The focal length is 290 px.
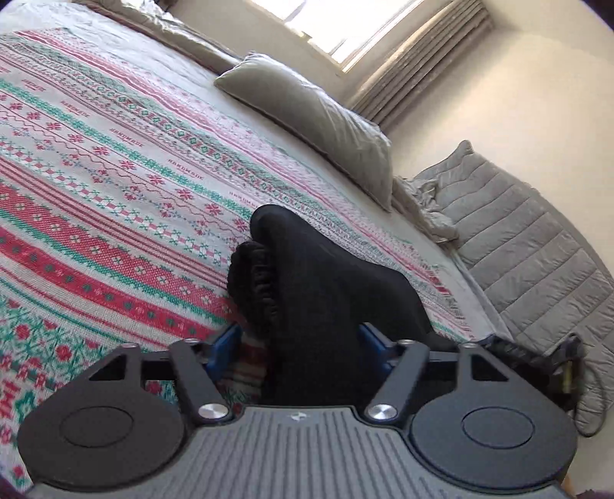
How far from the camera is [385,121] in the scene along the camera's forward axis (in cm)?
213.2

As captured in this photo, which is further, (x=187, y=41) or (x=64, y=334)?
(x=187, y=41)

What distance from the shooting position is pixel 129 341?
105mm

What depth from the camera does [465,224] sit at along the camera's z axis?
1238mm

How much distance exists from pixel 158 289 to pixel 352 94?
2.456m

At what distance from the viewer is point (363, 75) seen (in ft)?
6.439

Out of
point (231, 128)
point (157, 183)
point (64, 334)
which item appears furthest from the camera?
point (231, 128)

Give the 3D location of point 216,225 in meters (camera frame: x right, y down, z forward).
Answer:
(-0.062, -0.031, 0.212)

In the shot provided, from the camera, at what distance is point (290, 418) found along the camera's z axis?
0.199ft

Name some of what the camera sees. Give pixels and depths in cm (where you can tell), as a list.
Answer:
- grey pillow (318, 114): 70.4 cm
- black pants (307, 284)
- patterned bedspread (96, 184): 14.8 cm
- quilted grey cover (537, 250): 91.3 cm

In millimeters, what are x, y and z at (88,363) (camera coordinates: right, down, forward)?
(-81, 38, 85)

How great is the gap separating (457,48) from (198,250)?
272.1 cm

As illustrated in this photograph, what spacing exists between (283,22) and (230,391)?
2449mm

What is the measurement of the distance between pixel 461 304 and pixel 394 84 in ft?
6.552

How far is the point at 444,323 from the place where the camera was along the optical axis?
1.616 feet

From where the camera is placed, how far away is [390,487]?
0.039 m

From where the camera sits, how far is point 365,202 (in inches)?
27.97
